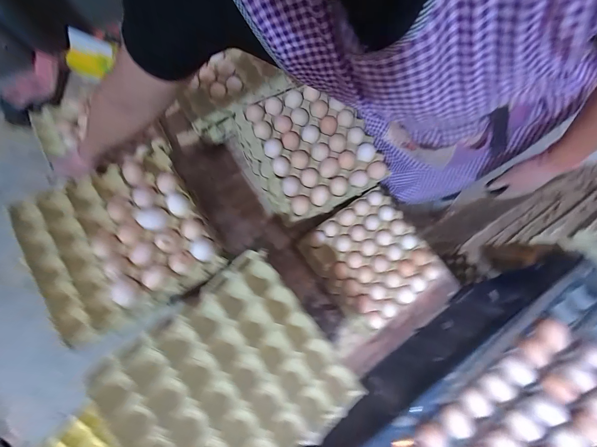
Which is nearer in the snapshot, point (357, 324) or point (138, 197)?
point (138, 197)

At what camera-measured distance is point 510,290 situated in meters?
0.62

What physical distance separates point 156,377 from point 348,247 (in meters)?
0.47

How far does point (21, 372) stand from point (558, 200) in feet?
5.79

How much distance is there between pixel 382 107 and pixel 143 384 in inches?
19.20

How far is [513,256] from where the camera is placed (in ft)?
2.42

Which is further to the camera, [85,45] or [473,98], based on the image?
[85,45]

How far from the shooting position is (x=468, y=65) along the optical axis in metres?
0.21

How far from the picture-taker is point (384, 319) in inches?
24.10

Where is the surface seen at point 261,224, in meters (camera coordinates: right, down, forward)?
(-0.109, 0.003, 0.743)

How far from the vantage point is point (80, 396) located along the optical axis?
3.210 feet

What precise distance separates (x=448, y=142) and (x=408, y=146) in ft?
0.33

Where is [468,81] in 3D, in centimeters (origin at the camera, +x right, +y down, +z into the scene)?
(15.1, -12.7, 22.5)

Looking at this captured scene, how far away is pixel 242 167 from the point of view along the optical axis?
747 mm

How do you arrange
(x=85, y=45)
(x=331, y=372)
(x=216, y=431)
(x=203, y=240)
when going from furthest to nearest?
(x=85, y=45) > (x=203, y=240) > (x=331, y=372) > (x=216, y=431)

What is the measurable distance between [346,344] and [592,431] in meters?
0.47

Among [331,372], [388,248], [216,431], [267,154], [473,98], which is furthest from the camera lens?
[388,248]

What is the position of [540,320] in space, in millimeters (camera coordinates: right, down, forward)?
(480, 192, 501)

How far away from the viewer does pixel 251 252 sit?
1.403 ft

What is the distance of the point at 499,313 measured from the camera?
559mm

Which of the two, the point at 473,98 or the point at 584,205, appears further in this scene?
the point at 584,205

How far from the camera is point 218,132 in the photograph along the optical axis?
2.330ft

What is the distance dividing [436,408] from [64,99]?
4.164 ft
